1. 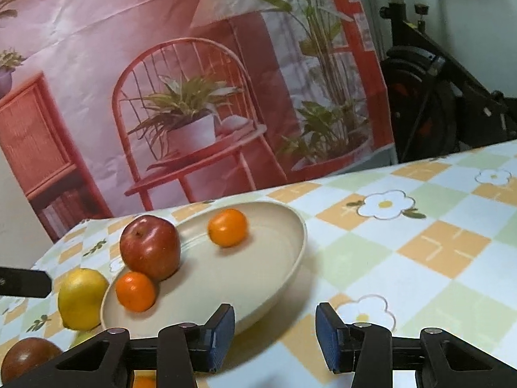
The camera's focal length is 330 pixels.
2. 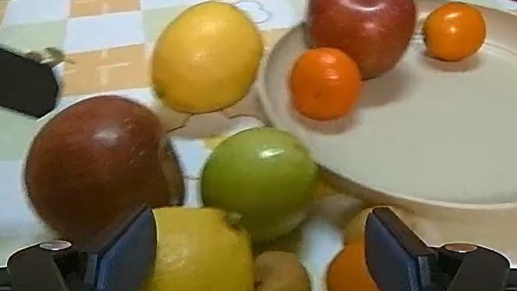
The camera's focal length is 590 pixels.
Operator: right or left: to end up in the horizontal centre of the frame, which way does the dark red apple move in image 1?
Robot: Right
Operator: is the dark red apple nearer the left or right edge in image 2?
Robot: Right
